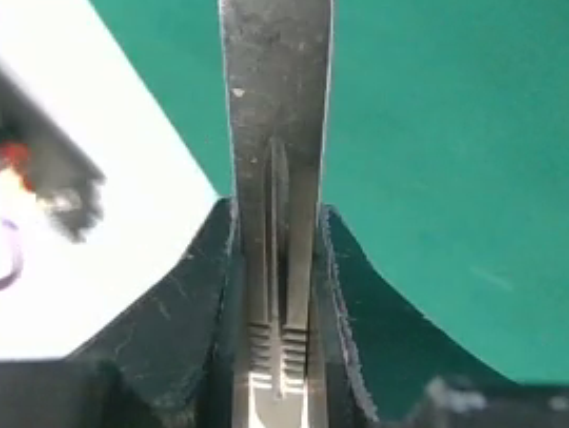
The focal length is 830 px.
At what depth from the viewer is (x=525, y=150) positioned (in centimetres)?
22.6

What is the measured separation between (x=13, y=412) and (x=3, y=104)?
17.99 inches

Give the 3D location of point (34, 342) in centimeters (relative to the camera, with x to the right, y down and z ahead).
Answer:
(-20.1, 10.2, 68.3)

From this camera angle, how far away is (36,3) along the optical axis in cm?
38.0

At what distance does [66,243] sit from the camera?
0.512m

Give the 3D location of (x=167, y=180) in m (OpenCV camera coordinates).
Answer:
(-0.054, -0.016, 0.381)

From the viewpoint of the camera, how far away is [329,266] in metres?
0.112

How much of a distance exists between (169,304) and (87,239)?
40.0 centimetres

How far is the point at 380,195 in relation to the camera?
0.278 m

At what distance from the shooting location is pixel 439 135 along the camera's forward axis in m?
0.245

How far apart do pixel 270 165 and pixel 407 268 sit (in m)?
0.178

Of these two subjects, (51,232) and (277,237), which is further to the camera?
(51,232)

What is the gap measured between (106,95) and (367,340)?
0.313m

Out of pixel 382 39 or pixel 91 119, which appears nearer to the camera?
pixel 382 39

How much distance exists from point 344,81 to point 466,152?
0.151ft

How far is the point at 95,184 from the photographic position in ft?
1.439

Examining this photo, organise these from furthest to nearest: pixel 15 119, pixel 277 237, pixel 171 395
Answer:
1. pixel 15 119
2. pixel 277 237
3. pixel 171 395

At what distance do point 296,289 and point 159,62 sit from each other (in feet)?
0.720

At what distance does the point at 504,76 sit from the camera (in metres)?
0.217

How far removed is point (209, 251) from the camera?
118 millimetres

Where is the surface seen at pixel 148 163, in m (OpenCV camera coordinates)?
(-0.063, -0.024, 0.384)

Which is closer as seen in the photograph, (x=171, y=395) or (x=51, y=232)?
(x=171, y=395)

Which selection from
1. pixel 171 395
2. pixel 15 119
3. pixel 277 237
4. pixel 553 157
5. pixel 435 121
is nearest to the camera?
pixel 171 395
